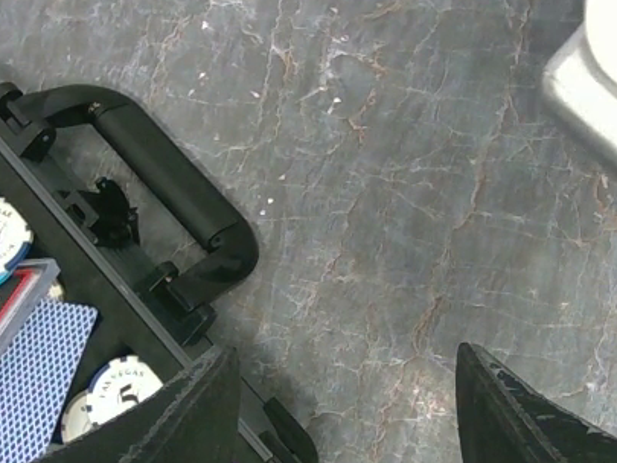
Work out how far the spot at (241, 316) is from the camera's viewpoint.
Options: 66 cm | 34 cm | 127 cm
34 cm

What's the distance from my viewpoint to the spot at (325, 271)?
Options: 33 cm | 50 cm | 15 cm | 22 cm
33 cm

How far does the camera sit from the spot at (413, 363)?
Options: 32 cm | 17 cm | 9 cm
32 cm

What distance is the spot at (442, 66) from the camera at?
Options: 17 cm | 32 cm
32 cm

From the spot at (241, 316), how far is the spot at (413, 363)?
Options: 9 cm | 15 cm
9 cm

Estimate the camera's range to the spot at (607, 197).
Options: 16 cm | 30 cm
30 cm

